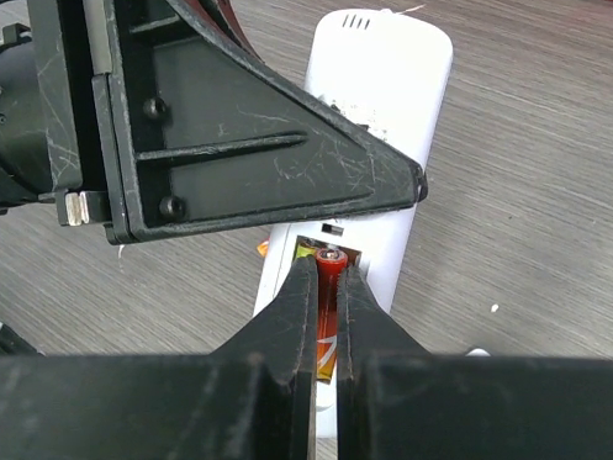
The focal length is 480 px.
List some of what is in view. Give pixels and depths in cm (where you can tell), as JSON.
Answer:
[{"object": "orange-red battery", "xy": [331, 294]}, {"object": "remote control", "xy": [386, 107], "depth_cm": 14.3}]

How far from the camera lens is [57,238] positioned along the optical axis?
0.398 meters

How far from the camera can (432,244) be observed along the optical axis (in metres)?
0.315

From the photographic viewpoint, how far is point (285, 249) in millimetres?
155

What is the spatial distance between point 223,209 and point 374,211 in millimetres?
45

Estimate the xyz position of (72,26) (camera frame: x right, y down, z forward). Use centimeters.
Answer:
(-6.8, -5.9, 14.3)

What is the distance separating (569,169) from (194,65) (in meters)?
0.260

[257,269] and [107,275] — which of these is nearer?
[257,269]

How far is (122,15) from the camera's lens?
138 millimetres

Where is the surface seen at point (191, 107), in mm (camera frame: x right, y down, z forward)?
(-34, -37, 147)

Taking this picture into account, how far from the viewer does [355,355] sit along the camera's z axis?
0.265 ft

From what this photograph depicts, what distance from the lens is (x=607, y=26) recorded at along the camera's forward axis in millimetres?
322

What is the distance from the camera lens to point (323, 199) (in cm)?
13.9

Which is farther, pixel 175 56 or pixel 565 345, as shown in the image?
pixel 565 345

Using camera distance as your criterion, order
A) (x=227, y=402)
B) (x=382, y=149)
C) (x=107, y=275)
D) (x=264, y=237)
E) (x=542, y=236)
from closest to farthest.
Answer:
(x=227, y=402), (x=382, y=149), (x=542, y=236), (x=264, y=237), (x=107, y=275)

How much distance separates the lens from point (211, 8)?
0.179 metres

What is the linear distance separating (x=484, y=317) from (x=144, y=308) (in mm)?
237

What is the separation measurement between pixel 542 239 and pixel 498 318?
0.189ft
